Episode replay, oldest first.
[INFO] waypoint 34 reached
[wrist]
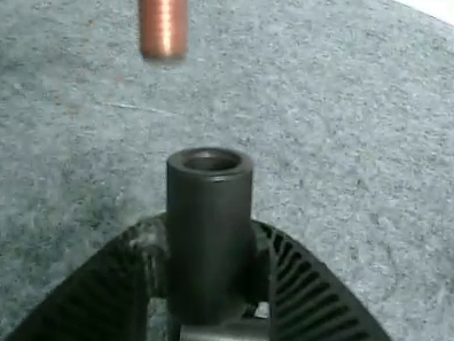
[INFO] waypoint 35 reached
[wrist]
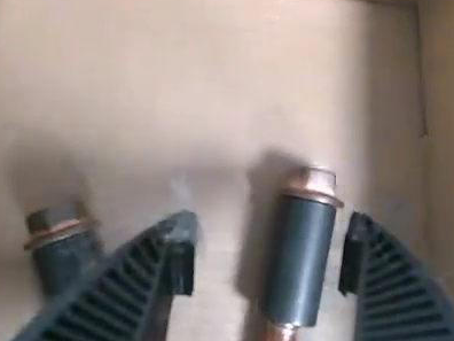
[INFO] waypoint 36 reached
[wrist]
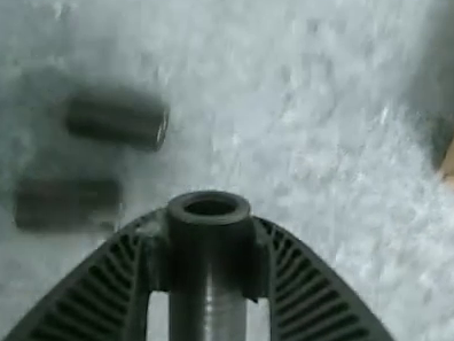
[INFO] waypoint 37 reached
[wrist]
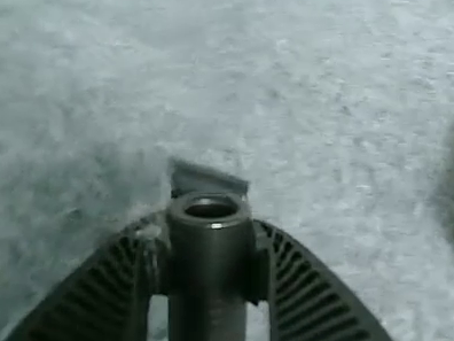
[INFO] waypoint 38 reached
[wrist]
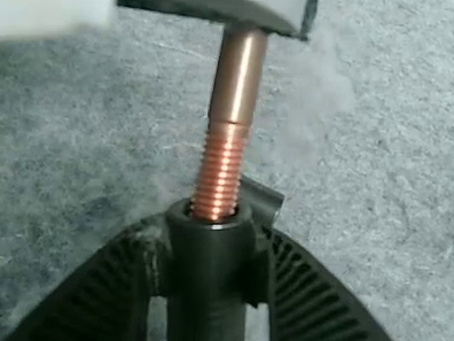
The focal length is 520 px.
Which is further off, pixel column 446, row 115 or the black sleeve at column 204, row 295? pixel column 446, row 115
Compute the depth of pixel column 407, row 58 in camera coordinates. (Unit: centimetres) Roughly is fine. 34
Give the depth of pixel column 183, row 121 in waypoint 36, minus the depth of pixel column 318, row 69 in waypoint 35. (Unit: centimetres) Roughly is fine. 3
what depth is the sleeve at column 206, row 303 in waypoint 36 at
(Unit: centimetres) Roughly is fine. 12
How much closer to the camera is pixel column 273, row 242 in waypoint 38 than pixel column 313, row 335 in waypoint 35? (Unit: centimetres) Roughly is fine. 5
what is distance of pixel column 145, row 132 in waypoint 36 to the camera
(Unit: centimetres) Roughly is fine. 18
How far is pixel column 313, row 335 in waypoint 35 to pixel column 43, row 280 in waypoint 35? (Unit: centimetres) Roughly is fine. 8
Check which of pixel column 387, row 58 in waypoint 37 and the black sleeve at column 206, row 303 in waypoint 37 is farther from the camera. pixel column 387, row 58 in waypoint 37
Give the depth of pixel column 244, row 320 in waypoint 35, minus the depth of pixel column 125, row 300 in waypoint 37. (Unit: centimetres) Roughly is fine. 7
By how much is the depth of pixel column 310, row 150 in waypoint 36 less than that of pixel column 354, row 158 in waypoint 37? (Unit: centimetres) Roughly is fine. 7
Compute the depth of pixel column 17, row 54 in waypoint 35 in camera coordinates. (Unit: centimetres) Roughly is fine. 16
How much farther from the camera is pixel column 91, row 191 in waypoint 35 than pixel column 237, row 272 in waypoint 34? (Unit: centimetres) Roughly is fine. 5
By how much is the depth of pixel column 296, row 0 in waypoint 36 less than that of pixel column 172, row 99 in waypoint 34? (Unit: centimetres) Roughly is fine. 8
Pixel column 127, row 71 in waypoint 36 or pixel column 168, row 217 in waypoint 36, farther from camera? pixel column 127, row 71 in waypoint 36
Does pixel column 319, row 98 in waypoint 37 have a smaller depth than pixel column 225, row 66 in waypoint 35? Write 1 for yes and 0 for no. 0
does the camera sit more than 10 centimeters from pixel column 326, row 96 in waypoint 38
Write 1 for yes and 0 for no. 1
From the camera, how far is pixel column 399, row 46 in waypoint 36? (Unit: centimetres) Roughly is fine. 22
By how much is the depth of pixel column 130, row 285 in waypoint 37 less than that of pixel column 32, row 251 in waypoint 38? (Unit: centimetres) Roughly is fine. 10
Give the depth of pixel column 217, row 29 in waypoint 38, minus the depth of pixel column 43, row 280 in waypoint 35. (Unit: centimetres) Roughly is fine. 17
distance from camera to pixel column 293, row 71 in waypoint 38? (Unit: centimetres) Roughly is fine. 31
